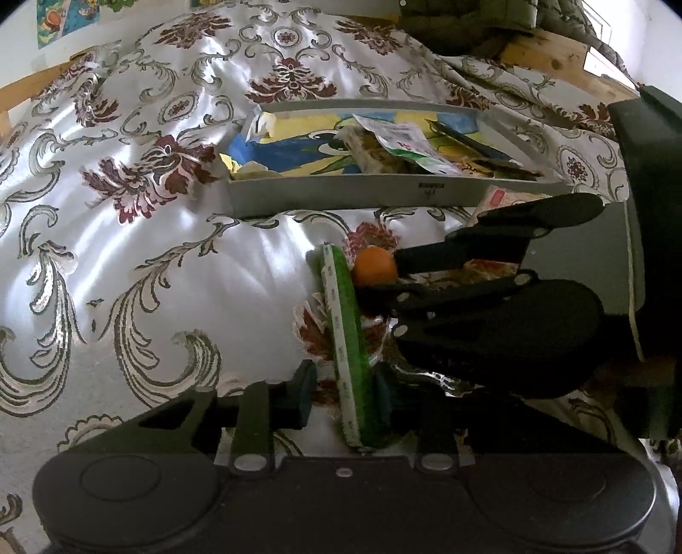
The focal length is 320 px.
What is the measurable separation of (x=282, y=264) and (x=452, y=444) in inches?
6.21

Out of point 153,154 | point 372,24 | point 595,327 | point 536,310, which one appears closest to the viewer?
point 595,327

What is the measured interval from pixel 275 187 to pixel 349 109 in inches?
10.50

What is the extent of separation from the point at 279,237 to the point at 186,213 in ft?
0.30

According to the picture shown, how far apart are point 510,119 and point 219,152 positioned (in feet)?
1.51

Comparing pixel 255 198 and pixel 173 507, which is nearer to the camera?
pixel 173 507

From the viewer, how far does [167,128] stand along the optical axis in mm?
325

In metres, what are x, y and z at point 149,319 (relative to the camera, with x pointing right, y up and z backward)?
(-0.107, -0.014, -0.151)

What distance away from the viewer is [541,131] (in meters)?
0.38

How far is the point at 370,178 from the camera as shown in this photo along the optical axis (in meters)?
0.24

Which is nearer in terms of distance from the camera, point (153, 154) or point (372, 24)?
point (153, 154)

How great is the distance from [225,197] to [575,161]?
47.9cm

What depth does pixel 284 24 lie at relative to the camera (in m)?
0.47

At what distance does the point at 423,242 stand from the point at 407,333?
12.1cm

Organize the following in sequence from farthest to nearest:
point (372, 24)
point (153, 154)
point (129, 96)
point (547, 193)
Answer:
point (372, 24) → point (129, 96) → point (153, 154) → point (547, 193)

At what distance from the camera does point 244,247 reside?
0.20m

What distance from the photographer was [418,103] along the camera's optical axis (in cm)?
42.0

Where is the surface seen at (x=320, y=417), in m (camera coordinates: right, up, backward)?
(-0.012, -0.058, -0.142)

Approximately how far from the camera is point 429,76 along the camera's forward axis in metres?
0.56

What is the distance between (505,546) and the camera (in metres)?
0.03

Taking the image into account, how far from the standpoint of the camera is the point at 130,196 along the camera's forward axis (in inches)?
7.82

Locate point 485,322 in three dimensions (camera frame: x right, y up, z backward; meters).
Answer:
(0.052, -0.010, -0.109)

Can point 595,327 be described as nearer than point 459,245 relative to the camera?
Yes
